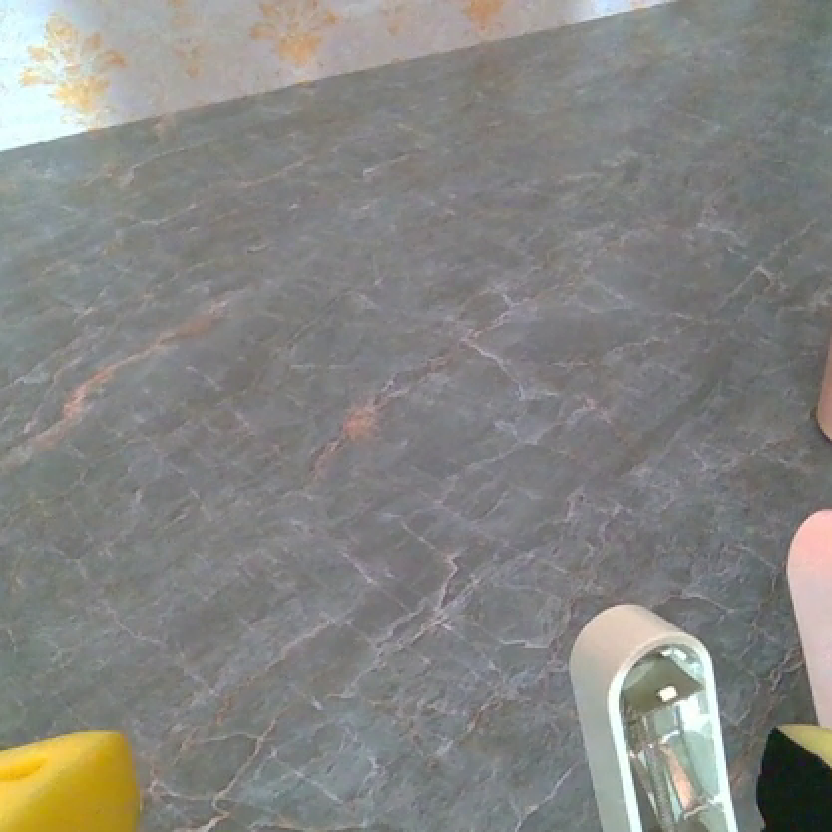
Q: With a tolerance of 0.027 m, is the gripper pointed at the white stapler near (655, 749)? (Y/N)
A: N
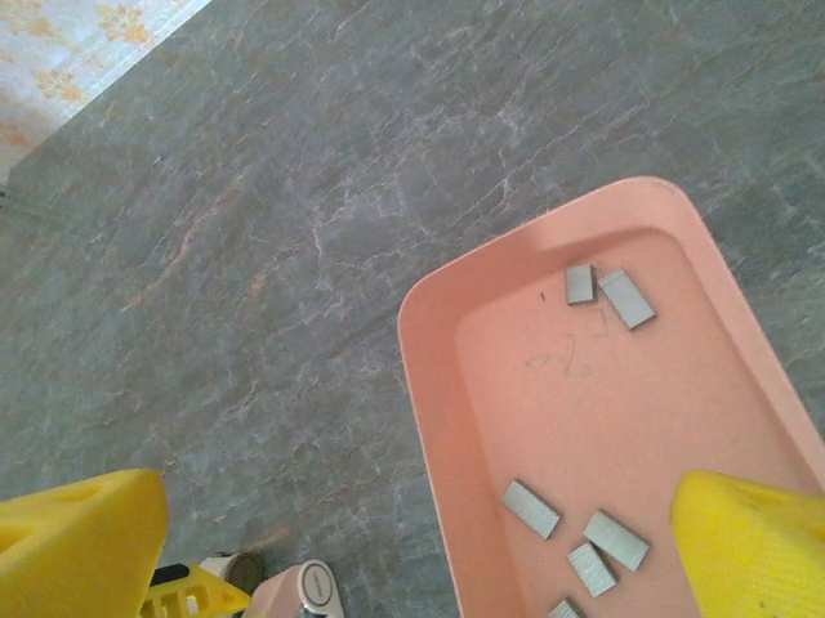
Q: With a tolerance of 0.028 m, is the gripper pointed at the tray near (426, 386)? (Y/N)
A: N
